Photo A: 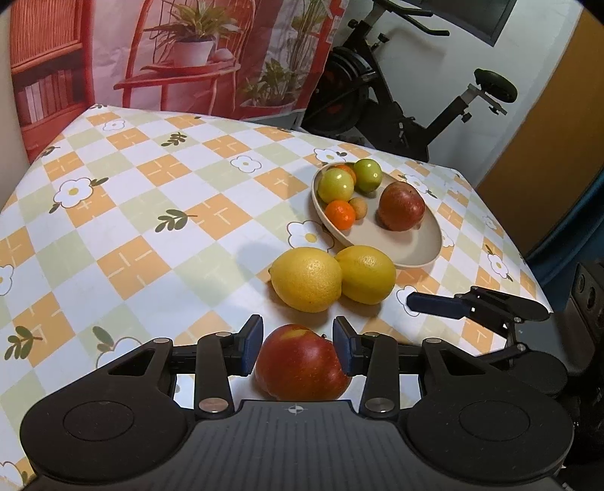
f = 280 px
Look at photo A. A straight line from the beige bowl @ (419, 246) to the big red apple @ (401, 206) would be 0.073 metres long.
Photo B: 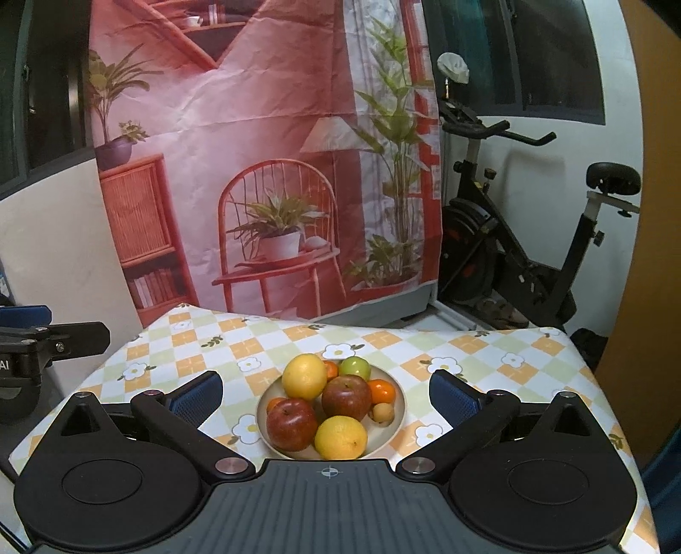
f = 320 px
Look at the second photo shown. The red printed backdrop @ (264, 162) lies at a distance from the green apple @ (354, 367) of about 0.743 metres.
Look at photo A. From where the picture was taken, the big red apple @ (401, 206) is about 0.329 metres away.
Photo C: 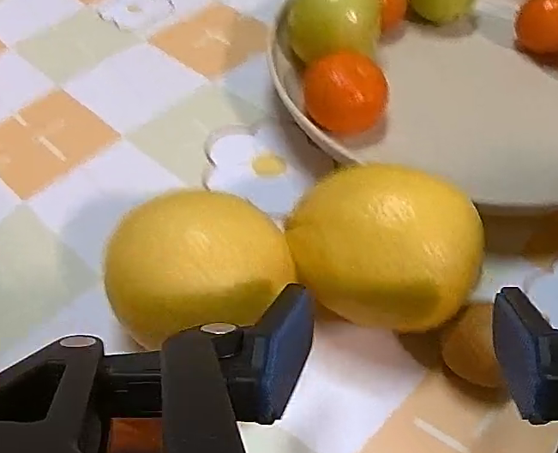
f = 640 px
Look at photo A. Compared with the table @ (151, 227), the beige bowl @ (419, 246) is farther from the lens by 0.100 metres.
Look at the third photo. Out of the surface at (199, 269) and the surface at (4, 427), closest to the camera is the surface at (4, 427).
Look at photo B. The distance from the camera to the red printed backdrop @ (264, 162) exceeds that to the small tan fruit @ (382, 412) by 0.536 metres.
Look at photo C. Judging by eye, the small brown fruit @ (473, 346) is 0.195 metres from the camera.
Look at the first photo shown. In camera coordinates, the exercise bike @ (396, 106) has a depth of 1.032 metres.
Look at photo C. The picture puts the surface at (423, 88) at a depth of 0.304 metres.
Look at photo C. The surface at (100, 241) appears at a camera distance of 0.248 metres.
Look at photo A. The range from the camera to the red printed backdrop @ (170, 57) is 0.595 metres.
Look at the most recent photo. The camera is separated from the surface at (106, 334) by 0.222 metres.
